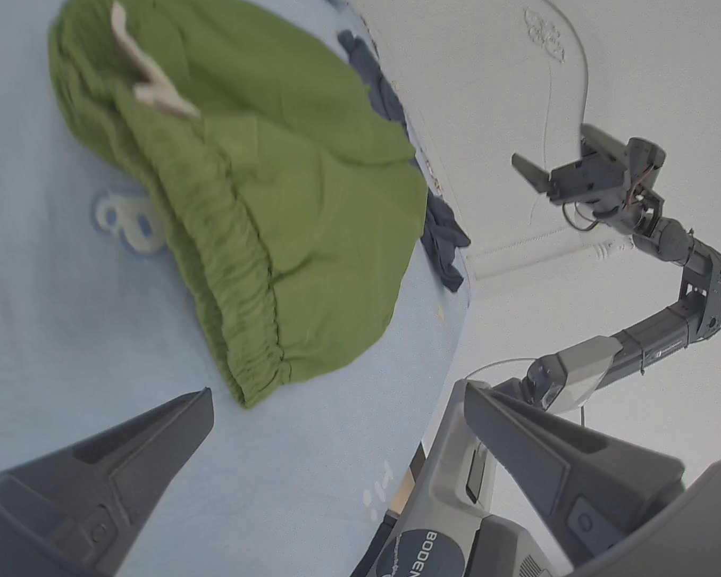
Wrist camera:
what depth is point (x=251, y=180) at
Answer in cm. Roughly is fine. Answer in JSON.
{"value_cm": 10}
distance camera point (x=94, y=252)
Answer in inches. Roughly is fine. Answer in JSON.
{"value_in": 3}
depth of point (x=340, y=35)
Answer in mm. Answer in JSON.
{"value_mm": 444}
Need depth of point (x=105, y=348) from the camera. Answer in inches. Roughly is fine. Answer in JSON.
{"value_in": 3}
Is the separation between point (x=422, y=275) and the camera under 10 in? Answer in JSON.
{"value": false}
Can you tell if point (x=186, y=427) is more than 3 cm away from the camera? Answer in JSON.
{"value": true}
